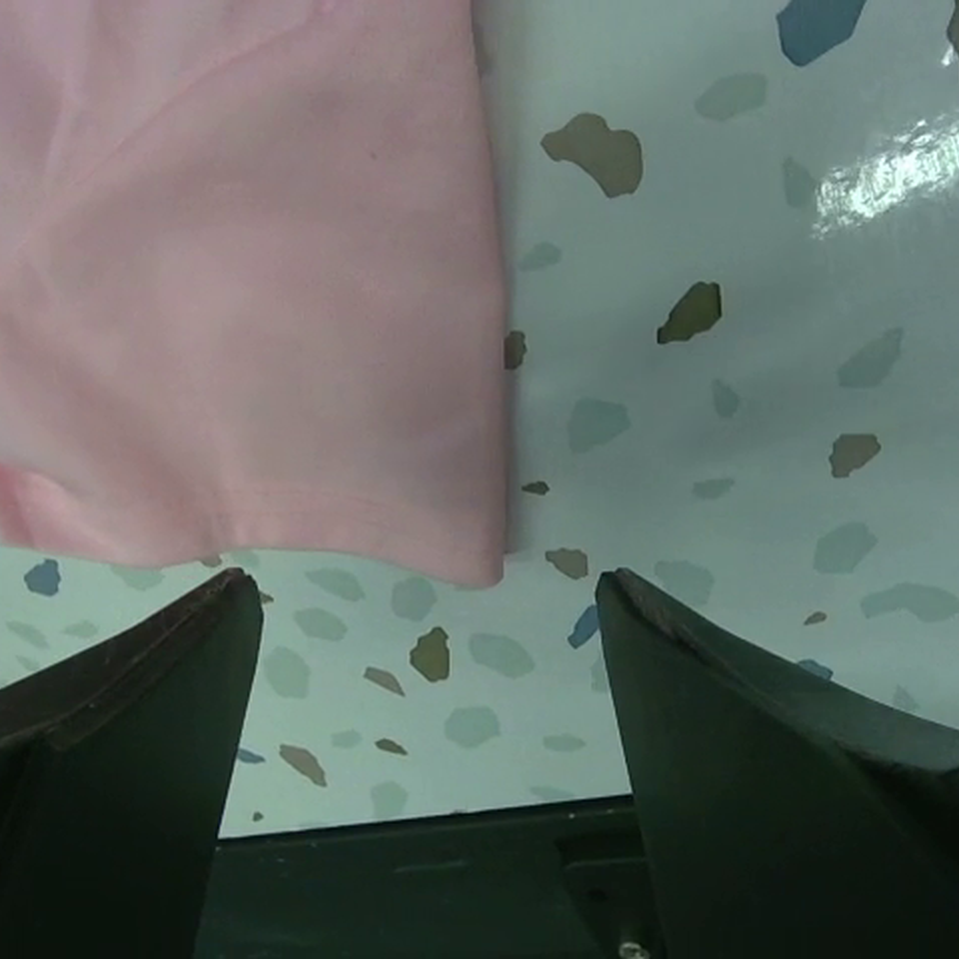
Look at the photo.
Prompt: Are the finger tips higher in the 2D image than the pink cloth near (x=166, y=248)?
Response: no

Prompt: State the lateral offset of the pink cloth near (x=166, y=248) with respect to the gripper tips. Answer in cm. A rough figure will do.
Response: left: 6 centimeters

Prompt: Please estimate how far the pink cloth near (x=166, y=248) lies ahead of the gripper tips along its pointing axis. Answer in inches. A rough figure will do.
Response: approximately 3 inches

